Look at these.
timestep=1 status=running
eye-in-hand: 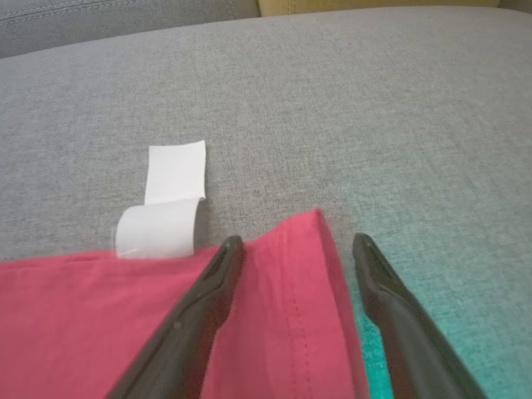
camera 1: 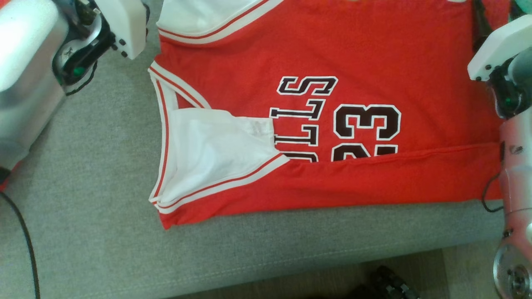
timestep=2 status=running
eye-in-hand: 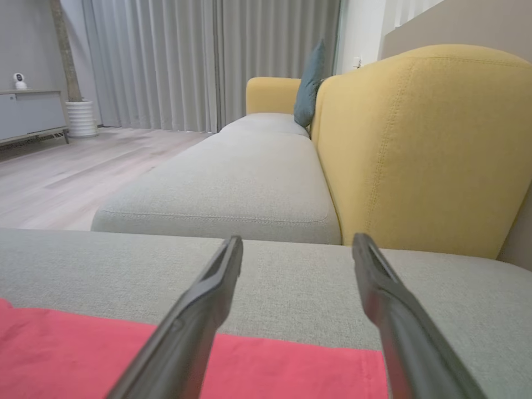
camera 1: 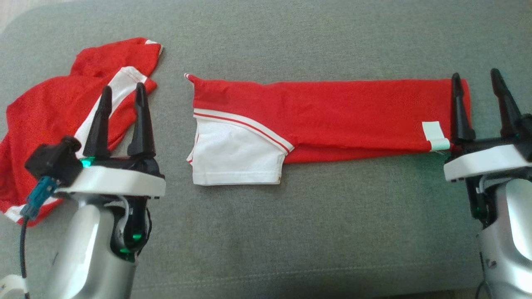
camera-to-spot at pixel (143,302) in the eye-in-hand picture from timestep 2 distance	27.8 cm
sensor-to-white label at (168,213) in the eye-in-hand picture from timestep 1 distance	10.7 cm
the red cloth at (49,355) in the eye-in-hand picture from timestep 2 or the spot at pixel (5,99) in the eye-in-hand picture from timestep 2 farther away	the spot at pixel (5,99) in the eye-in-hand picture from timestep 2
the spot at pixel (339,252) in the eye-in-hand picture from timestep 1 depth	10.2 cm
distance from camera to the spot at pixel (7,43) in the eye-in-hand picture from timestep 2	257.0 cm
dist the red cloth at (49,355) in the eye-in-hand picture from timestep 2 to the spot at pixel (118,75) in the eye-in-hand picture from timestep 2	421.4 cm
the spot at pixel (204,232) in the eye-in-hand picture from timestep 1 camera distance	11.0 cm
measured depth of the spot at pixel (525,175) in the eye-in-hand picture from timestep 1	11.8 cm
